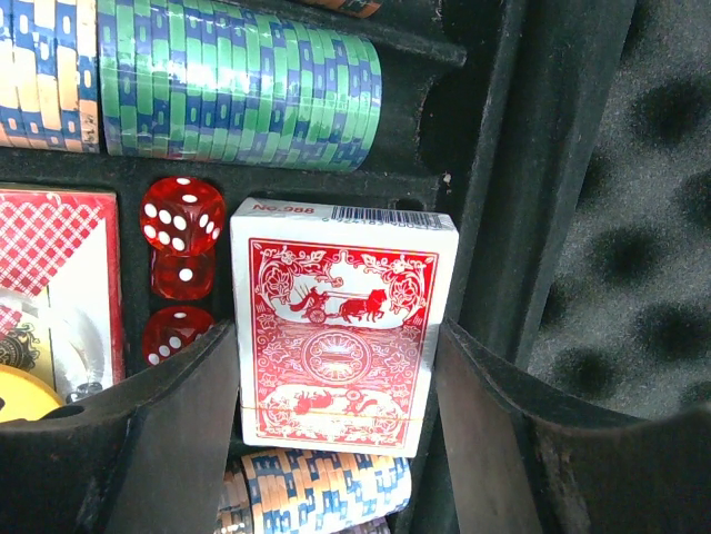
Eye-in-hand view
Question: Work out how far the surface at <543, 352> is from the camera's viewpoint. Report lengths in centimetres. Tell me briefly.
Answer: Estimated at 17.8 centimetres.

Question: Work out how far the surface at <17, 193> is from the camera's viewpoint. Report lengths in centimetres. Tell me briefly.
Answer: Estimated at 10.5 centimetres.

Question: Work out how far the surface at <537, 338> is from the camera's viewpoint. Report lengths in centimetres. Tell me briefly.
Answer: Estimated at 17.7 centimetres.

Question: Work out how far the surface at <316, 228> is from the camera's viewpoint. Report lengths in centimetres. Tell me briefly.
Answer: Estimated at 12.1 centimetres.

